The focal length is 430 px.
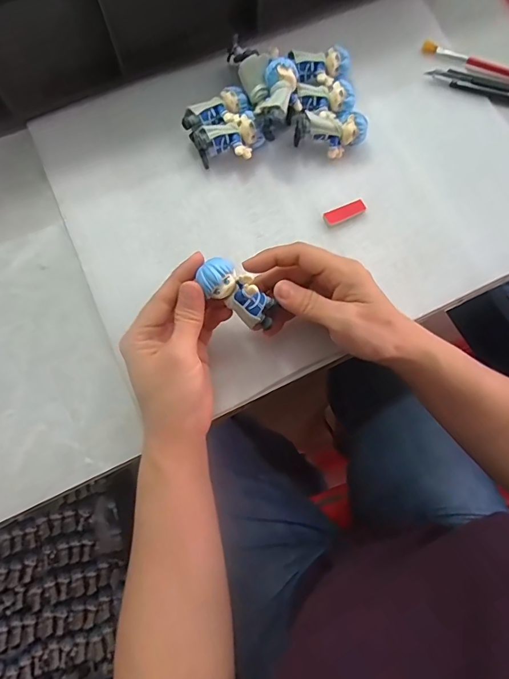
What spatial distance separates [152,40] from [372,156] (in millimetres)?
224

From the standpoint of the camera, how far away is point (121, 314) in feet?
1.13

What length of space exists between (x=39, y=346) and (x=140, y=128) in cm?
21.8

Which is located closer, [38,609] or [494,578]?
[494,578]

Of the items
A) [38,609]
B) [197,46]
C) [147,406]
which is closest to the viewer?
[147,406]

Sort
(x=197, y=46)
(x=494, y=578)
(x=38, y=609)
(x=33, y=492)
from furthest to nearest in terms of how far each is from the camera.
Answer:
(x=38, y=609)
(x=197, y=46)
(x=33, y=492)
(x=494, y=578)

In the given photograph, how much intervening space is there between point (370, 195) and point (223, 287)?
0.18m

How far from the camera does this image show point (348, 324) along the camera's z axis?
0.28m

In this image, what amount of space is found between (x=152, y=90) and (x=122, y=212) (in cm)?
13.6

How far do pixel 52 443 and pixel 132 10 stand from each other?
0.36 m

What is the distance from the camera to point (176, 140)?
391 mm

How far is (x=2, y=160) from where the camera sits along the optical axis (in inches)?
15.22

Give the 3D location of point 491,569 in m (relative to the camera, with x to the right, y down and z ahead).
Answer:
(0.129, 0.125, 0.233)

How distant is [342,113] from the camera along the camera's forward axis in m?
0.38

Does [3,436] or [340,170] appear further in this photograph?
[340,170]

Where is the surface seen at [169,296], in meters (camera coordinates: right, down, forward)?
(-0.057, -0.029, 0.289)

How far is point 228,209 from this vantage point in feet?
1.23

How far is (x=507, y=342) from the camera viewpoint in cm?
53.3

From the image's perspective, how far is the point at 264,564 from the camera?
46.0cm

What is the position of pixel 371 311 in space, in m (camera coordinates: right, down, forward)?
(0.079, -0.019, 0.289)

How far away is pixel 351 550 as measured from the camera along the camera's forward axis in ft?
1.32

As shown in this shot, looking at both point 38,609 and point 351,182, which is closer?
point 351,182

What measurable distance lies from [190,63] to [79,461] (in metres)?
0.38
